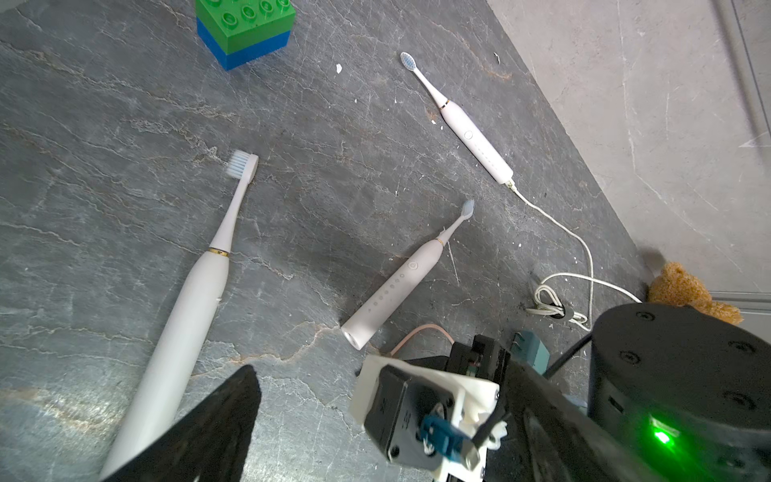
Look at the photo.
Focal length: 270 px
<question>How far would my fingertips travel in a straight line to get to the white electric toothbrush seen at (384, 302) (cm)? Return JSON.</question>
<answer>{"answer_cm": 14.9}</answer>
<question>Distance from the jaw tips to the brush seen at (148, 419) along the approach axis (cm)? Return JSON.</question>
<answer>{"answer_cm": 3.0}</answer>
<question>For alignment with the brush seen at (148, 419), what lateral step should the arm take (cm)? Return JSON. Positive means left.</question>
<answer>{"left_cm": 13.5}</answer>
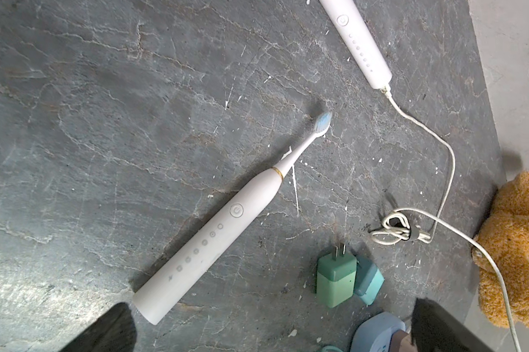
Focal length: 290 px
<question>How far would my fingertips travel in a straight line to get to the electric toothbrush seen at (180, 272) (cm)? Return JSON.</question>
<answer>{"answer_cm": 12.4}</answer>
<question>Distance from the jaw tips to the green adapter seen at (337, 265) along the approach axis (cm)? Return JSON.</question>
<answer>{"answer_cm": 16.4}</answer>
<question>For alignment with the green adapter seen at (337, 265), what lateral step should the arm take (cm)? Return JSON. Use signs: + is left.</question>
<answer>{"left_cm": -6.7}</answer>
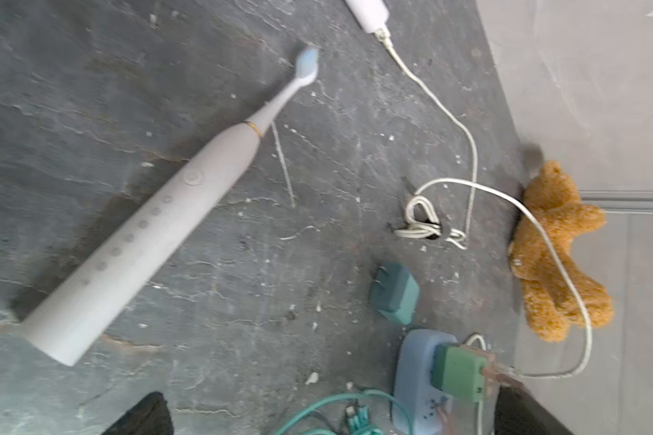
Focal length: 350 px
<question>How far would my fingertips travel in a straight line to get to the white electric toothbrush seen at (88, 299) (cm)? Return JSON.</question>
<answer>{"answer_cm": 11.4}</answer>
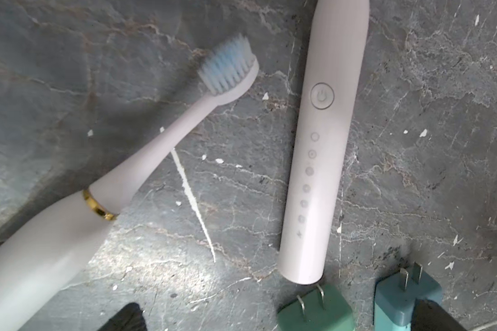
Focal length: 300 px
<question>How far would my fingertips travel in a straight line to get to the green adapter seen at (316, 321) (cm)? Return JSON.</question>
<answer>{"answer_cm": 8.8}</answer>
